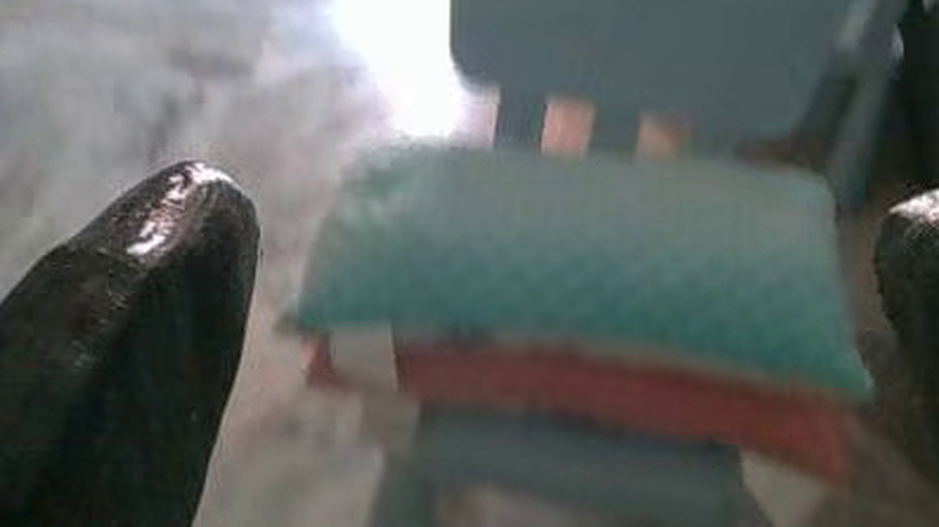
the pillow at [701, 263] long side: 41.3 cm
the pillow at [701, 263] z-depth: 73.8 cm
